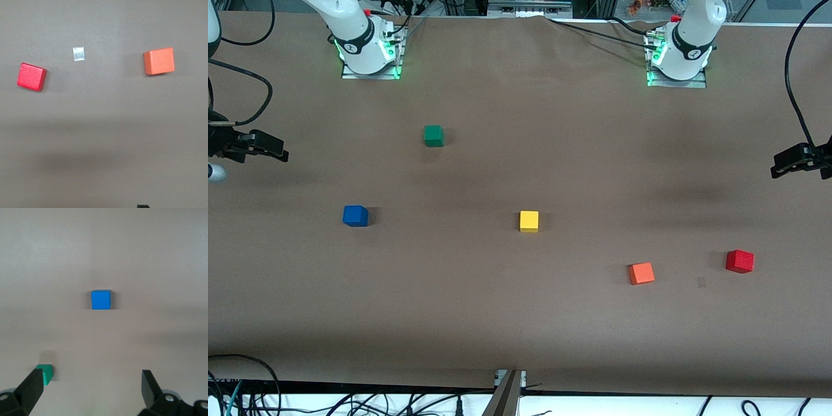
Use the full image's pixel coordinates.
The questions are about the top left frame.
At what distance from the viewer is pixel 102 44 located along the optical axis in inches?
21.54

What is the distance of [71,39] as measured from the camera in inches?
21.21

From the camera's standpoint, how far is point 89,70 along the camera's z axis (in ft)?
1.81

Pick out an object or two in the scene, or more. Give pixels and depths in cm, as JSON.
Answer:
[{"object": "orange-red cube", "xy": [158, 61], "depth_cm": 52.1}]

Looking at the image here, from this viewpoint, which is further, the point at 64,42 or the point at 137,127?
the point at 137,127

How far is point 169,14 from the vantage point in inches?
21.92

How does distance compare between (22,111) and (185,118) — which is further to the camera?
(185,118)

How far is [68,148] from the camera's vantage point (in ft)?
1.85

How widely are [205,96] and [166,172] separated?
0.683 feet

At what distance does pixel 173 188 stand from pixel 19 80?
462 millimetres

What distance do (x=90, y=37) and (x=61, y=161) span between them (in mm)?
301

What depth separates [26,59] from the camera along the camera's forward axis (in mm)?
533

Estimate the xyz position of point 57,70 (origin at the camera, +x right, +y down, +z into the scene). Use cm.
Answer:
(-10.8, -7.7, 54.3)

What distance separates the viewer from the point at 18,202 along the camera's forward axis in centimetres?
56.6

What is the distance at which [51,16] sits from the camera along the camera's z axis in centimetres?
52.8

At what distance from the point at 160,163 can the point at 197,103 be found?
17.1 centimetres

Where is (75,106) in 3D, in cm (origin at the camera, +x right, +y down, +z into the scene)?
(-6.9, 0.7, 55.6)
